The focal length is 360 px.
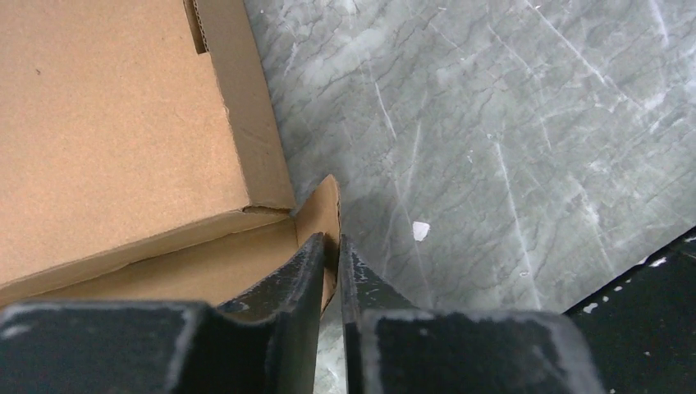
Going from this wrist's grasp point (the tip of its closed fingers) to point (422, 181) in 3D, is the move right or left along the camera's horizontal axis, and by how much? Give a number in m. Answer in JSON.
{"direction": "right", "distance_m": 0.045}

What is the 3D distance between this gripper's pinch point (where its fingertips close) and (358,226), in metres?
0.04

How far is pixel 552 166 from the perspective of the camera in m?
0.17

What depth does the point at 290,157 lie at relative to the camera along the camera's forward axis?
19.1cm

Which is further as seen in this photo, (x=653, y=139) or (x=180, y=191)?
(x=653, y=139)

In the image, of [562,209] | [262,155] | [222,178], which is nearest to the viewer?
[222,178]

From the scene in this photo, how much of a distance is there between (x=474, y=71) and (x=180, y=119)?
14.2 centimetres

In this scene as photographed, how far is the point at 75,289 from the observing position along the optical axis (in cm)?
18.5

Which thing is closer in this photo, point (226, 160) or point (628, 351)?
point (226, 160)

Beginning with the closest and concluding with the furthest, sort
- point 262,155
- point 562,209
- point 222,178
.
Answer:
point 222,178 < point 262,155 < point 562,209

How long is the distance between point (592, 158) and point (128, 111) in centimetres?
20.8

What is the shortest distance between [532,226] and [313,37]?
151 millimetres

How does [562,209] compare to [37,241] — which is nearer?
[37,241]

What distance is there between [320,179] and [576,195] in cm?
12.8

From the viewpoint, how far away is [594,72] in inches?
6.88

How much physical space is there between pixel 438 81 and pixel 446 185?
54 mm

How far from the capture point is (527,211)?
17.5 cm

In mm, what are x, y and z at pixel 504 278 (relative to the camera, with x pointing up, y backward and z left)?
(-39, -175, -78)

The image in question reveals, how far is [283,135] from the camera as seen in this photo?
0.631ft

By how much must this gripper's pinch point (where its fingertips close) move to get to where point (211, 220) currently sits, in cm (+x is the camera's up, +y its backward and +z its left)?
(1.0, 2.0, 4.3)

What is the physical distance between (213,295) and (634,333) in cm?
20.6

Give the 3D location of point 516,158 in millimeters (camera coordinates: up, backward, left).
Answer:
(20, -177, -85)

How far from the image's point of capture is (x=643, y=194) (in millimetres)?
169

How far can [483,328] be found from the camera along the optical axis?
3.3cm

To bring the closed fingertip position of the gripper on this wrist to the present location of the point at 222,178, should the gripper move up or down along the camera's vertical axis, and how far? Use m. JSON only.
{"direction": "up", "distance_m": 0.025}

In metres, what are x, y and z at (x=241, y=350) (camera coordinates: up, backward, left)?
(-0.017, -0.039, 0.012)

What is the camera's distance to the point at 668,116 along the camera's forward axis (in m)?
0.17
